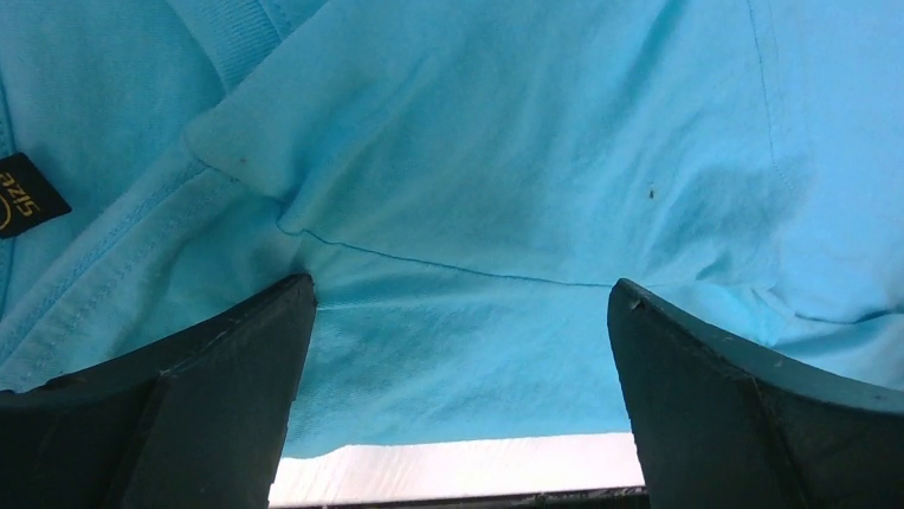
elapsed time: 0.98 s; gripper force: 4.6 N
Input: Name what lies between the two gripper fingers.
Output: Part of the fabric garment
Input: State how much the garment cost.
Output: Can't tell from the photo
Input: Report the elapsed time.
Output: The elapsed time is 0.98 s.
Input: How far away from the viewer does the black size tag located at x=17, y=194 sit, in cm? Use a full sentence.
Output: Relative to the camera, the black size tag located at x=17, y=194 sits at a depth of 11.3 cm.
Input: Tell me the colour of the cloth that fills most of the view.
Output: The cloth is light blue, close to turquoise.
